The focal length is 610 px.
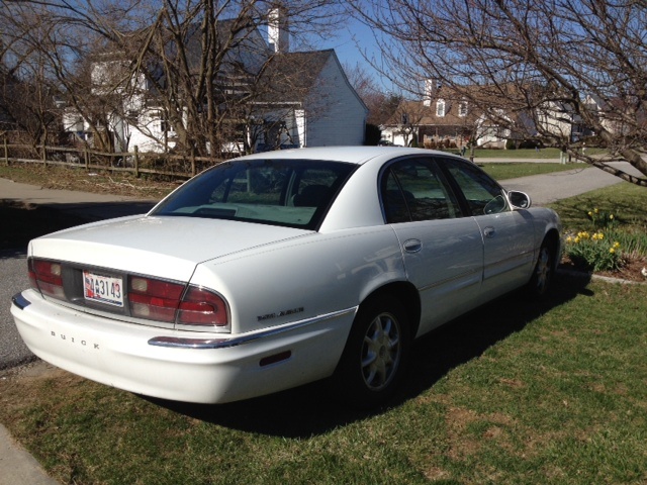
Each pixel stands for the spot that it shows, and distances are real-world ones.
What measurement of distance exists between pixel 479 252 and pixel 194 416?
2314 millimetres

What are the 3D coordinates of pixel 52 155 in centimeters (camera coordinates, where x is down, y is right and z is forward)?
(-356, -1104, 2483)

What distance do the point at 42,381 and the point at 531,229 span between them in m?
4.01

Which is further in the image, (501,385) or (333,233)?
(501,385)

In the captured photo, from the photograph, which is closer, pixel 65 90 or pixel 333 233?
pixel 333 233

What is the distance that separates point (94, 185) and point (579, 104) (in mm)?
13798

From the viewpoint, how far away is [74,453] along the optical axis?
3.08 meters

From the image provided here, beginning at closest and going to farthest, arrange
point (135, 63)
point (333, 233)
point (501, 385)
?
1. point (333, 233)
2. point (501, 385)
3. point (135, 63)

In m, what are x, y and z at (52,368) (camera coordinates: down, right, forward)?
(0.86, -1.86, 4.18)

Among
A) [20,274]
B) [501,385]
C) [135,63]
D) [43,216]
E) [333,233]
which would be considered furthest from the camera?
[135,63]

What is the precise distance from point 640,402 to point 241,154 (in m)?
13.0

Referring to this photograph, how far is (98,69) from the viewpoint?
18.6m

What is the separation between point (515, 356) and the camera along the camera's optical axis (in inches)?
174

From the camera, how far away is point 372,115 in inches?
1834

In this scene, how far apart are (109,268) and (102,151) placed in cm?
2048

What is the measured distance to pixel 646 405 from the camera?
12.0 ft

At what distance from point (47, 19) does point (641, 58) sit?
46.5 ft

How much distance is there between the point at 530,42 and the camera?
6203 mm

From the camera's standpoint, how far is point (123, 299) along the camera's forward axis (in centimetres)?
297

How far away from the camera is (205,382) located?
2770 millimetres

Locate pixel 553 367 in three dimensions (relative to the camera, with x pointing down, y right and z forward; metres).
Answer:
(0.86, 1.59, 4.22)

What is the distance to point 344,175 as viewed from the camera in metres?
3.74

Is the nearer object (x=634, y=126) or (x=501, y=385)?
(x=501, y=385)
